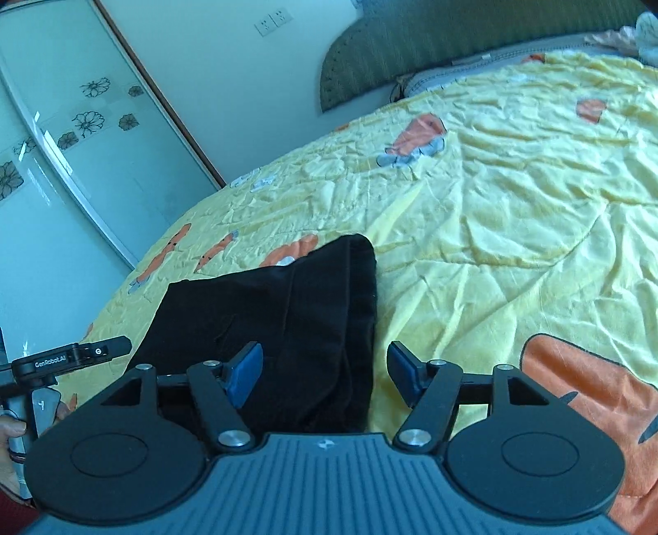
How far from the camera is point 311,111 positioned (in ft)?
4.496

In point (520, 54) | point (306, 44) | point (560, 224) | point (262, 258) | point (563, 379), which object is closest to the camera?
point (563, 379)

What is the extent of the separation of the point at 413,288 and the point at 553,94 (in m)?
0.402

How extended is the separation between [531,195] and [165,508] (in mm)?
266

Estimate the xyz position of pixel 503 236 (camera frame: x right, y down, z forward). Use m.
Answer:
(0.124, -0.028, 0.187)

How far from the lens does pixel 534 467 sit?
40mm

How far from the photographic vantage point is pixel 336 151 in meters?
0.548

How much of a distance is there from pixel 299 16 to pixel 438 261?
146.6cm

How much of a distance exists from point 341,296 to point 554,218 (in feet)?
0.528

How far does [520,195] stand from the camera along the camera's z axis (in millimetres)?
203

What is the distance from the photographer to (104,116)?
1027 mm

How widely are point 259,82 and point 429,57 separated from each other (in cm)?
83.0

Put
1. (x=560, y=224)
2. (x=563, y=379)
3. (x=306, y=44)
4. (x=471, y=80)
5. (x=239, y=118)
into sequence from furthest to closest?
(x=239, y=118), (x=306, y=44), (x=471, y=80), (x=560, y=224), (x=563, y=379)

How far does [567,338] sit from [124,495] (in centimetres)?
17.4

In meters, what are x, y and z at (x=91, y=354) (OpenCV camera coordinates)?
(-0.213, 0.072, 0.214)

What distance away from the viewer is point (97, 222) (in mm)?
953

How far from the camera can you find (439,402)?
0.228ft

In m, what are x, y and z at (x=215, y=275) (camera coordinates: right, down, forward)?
(-0.151, -0.001, 0.403)

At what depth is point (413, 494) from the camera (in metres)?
0.041

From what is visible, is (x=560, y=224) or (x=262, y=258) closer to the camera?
(x=560, y=224)

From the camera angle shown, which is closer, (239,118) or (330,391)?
(330,391)

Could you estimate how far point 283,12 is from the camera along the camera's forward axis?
103.4 cm

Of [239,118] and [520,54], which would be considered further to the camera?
[239,118]
